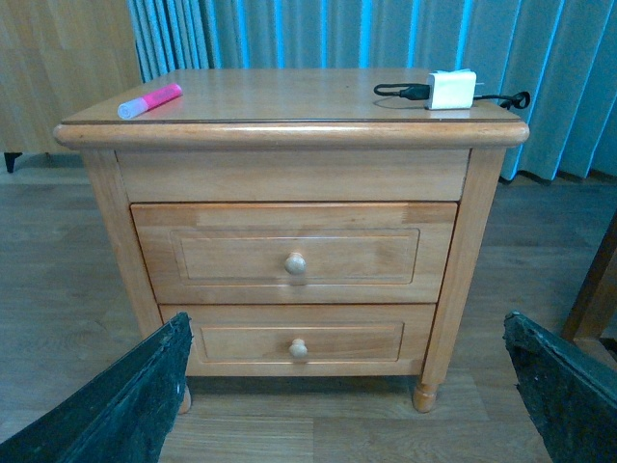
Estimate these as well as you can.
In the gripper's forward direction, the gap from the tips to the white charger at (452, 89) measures 14.4 inches.
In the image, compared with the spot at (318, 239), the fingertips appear lower.
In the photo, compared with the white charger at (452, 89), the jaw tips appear lower.
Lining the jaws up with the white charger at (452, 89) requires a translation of 5.8 inches right and 0.0 inches up.
